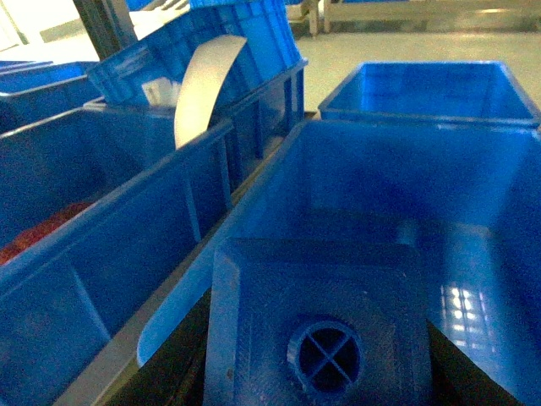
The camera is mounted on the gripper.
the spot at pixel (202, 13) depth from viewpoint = 0.568 m
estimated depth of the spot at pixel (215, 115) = 0.564 m
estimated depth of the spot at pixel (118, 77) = 0.666 m
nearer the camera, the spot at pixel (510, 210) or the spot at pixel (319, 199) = The spot at pixel (510, 210)
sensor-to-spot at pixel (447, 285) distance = 0.438 m
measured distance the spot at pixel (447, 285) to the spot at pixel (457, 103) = 0.561 m
